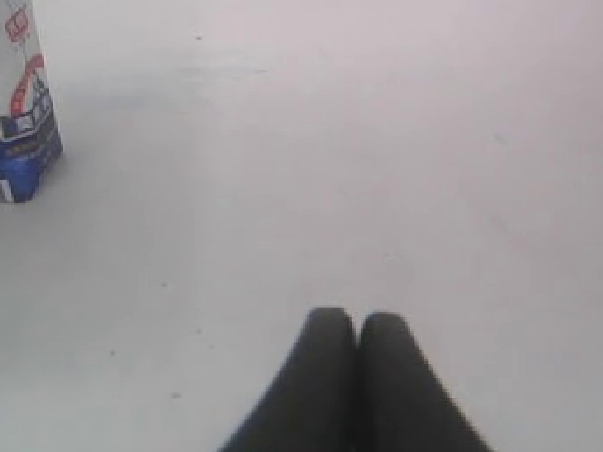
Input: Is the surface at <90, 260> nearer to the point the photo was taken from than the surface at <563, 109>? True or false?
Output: True.
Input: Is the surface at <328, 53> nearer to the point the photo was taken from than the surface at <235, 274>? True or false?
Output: False.
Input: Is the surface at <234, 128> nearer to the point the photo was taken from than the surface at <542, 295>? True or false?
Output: False.
